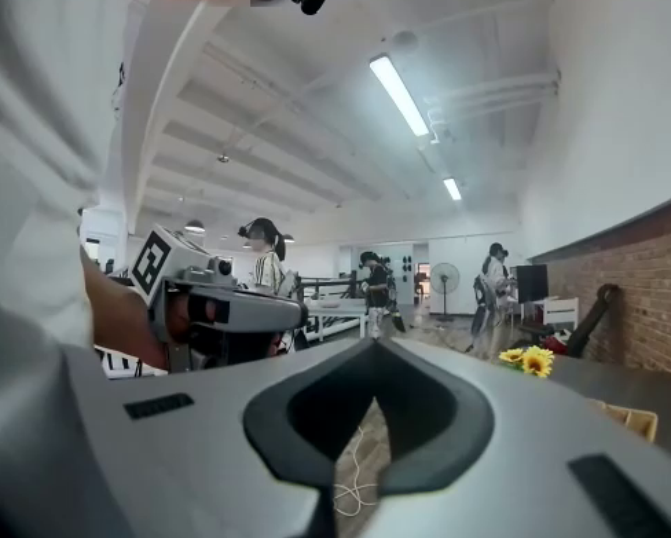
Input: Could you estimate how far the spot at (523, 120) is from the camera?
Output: 1.58 m
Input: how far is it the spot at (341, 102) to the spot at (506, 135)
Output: 2.48 m
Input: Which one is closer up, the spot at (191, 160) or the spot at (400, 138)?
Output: The spot at (400, 138)
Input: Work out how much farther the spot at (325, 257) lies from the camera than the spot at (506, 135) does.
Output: 4.10 m
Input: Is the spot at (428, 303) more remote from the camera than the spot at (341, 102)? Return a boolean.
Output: True
